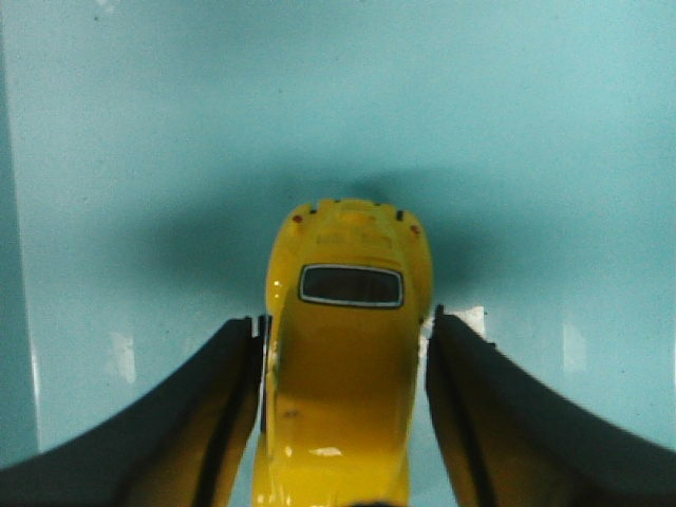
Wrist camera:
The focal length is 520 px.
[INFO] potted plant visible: no
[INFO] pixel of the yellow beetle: (343, 359)
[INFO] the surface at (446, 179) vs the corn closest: not in this picture
